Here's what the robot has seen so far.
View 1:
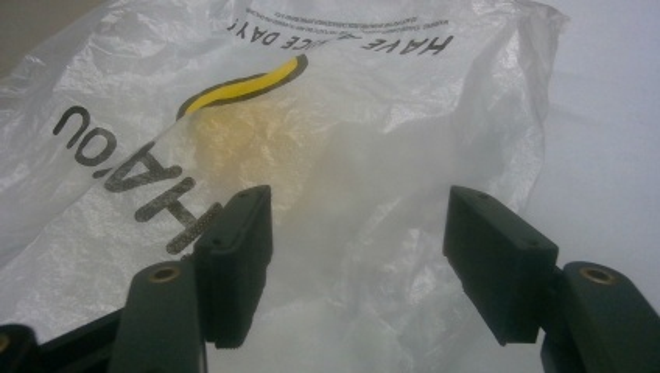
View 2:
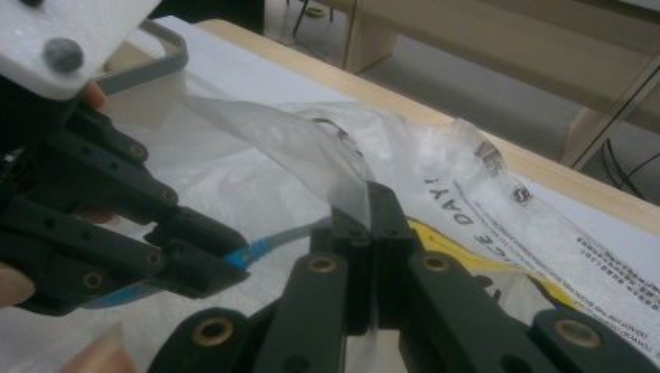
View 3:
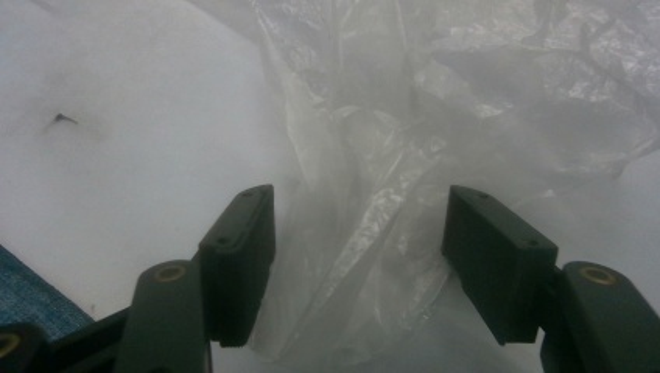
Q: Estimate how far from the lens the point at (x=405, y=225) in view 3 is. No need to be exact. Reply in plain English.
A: The range from the camera to the point at (x=405, y=225) in view 3 is 11cm.
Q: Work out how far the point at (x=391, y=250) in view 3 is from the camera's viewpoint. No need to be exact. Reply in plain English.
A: The distance between the lens and the point at (x=391, y=250) in view 3 is 11cm.
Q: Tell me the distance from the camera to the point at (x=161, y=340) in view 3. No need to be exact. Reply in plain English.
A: The distance between the lens and the point at (x=161, y=340) in view 3 is 5cm.
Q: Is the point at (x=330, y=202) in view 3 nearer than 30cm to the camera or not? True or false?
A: True
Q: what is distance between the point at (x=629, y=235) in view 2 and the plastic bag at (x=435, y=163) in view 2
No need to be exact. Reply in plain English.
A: From the point at (x=629, y=235) in view 2 to the plastic bag at (x=435, y=163) in view 2 it is 21cm.
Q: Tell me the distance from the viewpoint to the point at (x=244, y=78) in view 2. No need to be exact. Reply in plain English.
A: The camera depth at the point at (x=244, y=78) in view 2 is 45cm.
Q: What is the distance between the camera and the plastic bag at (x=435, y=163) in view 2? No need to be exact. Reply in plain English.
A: The plastic bag at (x=435, y=163) in view 2 has a depth from the camera of 32cm.
